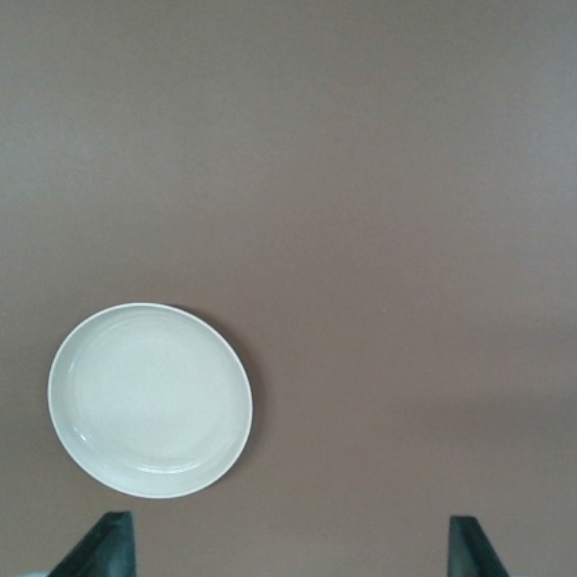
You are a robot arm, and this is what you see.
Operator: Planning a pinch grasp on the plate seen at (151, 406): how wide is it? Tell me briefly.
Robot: 19.6 cm wide.
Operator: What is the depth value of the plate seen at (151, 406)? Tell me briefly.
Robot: It's 53.6 cm away.
